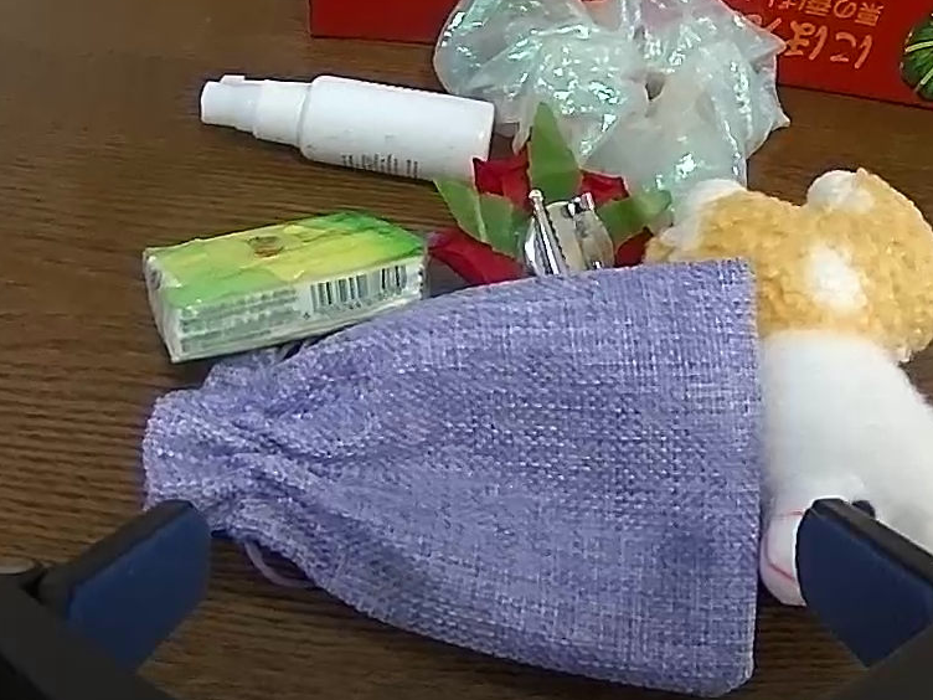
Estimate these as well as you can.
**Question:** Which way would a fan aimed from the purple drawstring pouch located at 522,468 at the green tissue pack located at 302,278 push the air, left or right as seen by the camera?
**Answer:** left

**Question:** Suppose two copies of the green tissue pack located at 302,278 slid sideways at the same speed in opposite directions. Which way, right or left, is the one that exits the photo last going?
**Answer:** right

